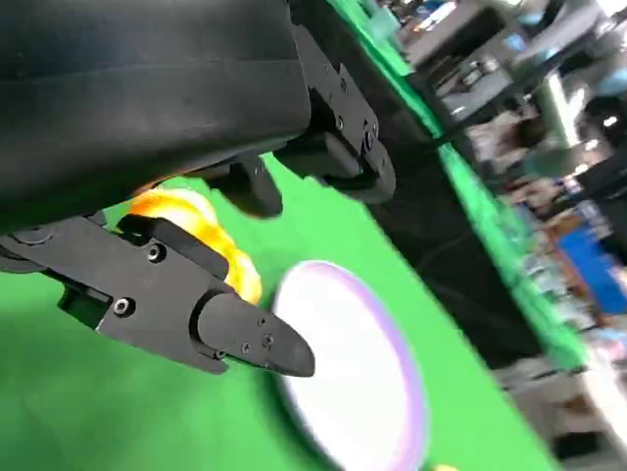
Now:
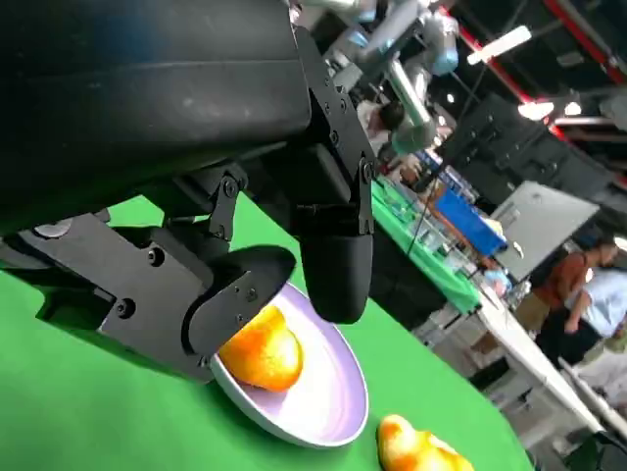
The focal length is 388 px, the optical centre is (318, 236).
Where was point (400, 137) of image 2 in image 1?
[537, 157]
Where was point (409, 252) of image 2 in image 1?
[515, 287]
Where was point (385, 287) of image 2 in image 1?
[476, 316]
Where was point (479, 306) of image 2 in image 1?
[584, 368]
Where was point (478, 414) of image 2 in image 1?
out of view
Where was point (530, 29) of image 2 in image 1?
out of view
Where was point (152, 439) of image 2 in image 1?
[199, 417]
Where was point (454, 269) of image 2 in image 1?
[564, 318]
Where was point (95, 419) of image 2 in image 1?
[155, 383]
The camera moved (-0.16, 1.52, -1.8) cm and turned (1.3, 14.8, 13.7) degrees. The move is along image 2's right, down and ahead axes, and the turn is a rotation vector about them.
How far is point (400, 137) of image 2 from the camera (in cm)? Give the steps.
Same point in image 1: (537, 157)
Lens distortion: small
Corrected for the turn = (537, 157) rotated by (-1.3, -14.8, -13.7) degrees = (399, 140)
Shift in y = 140 − 137 = 3 px, too small to triangulate
Depth ≈ 184.0 cm
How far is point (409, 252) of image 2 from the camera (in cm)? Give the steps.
Same point in image 1: (515, 287)
Lens distortion: small
Corrected for the turn = (515, 287) rotated by (-1.3, -14.8, -13.7) degrees = (409, 258)
Shift in y = 258 − 252 = 6 px, too small to triangulate
Depth ≈ 108.8 cm
